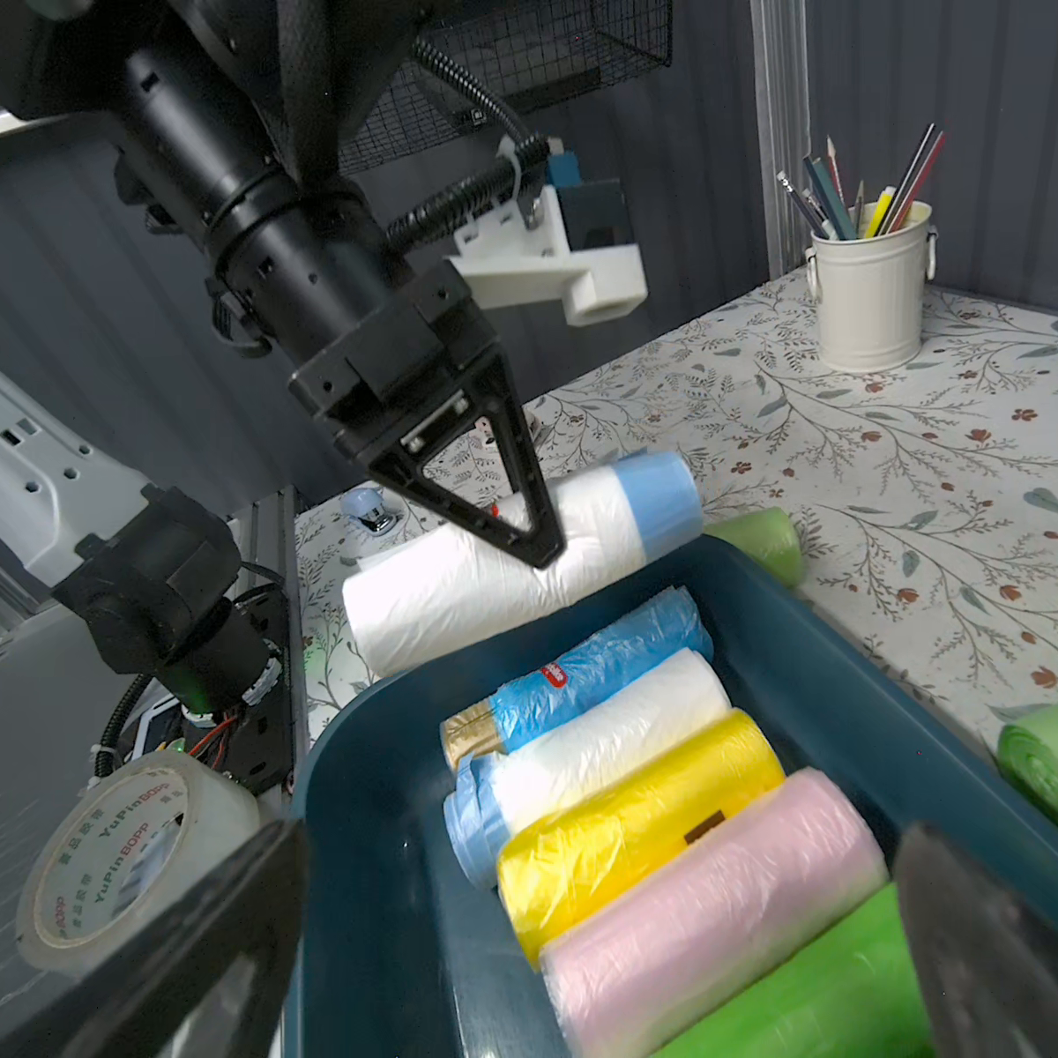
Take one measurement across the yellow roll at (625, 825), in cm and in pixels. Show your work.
Actual size: about 12.5 cm
Edges: (508, 913), (757, 729)
Size in the image = sqrt((757 - 508)^2 + (913 - 729)^2) = 310 px
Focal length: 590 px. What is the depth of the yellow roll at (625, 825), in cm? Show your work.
Distance = focal length * actual size / size in the image = 590 * 12.5 / 310 = 23.8 cm
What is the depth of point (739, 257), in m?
0.845
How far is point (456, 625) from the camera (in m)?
0.229
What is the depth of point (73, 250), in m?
0.537
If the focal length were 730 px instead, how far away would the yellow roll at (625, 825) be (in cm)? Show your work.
Distance = focal length * actual size / size in the image = 730 * 12.5 / 310 = 29.4 cm
